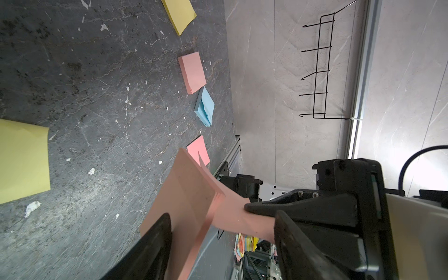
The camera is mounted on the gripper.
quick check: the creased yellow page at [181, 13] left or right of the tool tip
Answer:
Left.
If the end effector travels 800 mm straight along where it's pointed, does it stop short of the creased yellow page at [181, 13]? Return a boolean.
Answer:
False
